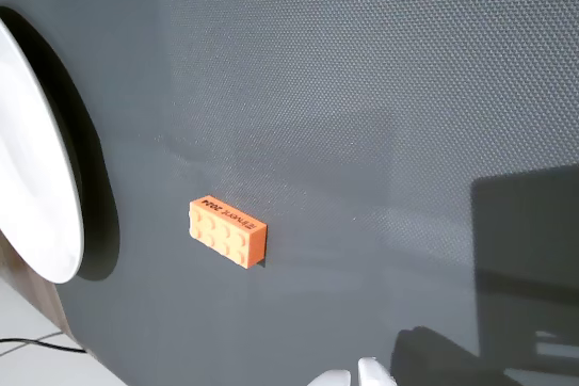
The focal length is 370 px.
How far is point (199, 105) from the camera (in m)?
0.156
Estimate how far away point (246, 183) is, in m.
0.155
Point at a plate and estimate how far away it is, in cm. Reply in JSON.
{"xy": [37, 172], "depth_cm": 25.9}
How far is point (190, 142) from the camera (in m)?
0.168
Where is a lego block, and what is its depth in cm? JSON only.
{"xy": [227, 228], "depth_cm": 15.4}
